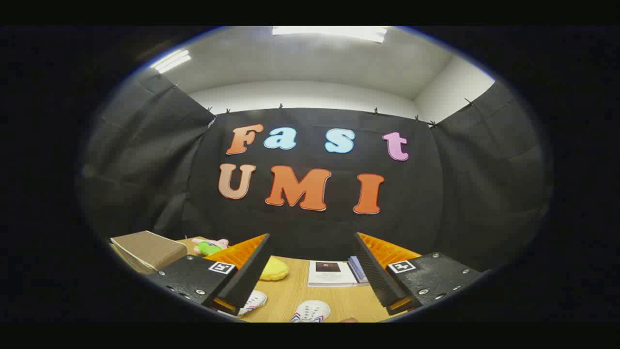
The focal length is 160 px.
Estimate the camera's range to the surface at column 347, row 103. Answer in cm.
169.3 cm or so.

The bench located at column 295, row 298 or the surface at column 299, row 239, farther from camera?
That would be the surface at column 299, row 239.

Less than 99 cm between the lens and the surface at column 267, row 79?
Nope.

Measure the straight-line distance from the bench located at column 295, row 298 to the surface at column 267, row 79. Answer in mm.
approx 2459 mm

